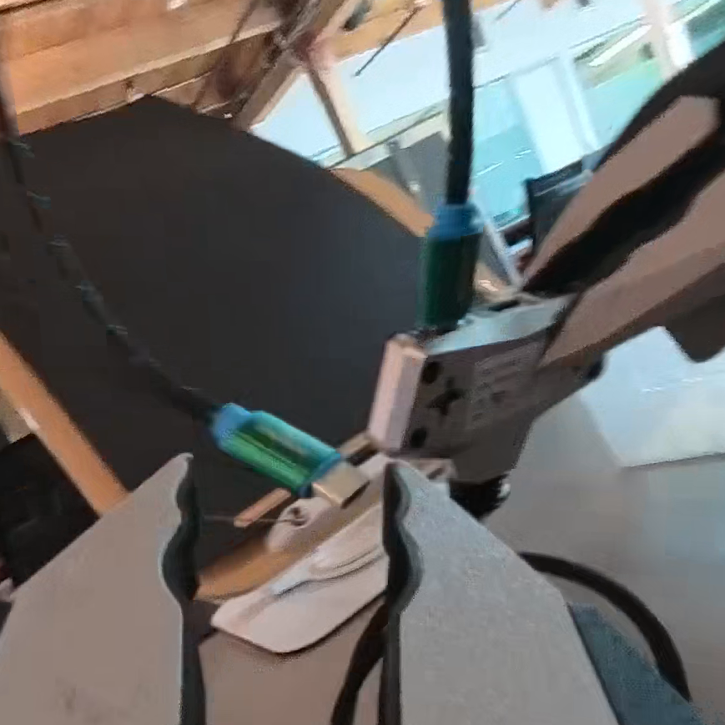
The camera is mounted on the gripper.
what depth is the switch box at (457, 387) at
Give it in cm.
21.9 cm
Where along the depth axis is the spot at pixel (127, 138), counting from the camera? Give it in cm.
61.1 cm
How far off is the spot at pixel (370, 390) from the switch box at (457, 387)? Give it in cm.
21.0 cm
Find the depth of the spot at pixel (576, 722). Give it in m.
0.071 m
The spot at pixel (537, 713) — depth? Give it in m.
0.072 m
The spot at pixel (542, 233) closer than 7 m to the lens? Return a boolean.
True
